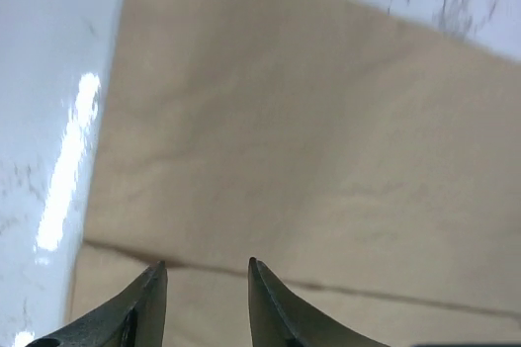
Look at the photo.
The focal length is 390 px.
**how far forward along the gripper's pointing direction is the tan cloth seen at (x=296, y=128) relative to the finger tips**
13.5 centimetres forward.

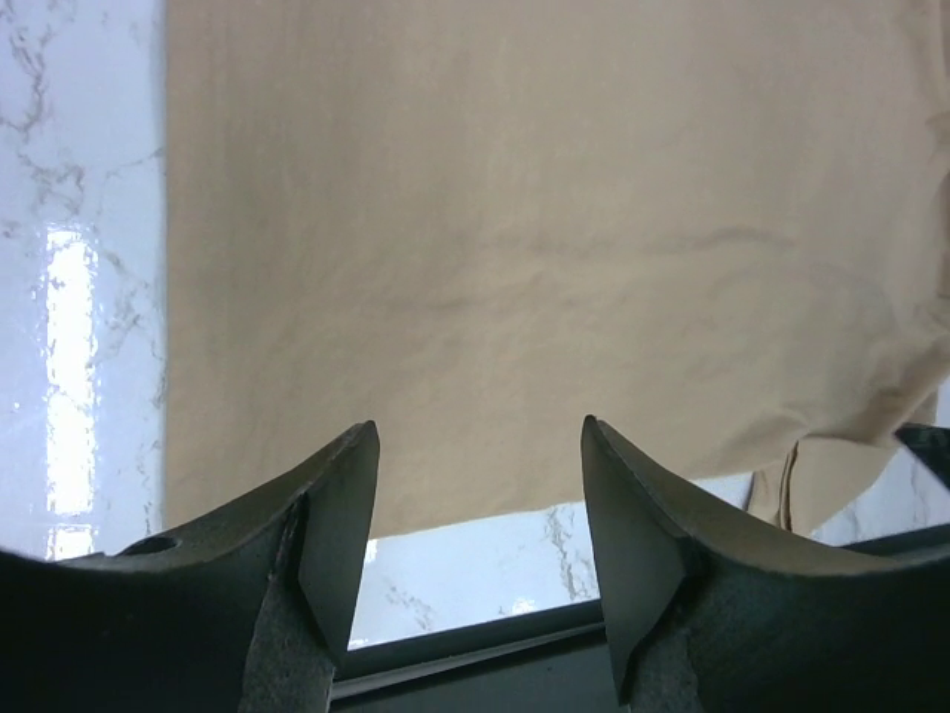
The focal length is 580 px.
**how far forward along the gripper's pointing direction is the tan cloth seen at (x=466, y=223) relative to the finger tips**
16.2 centimetres forward.

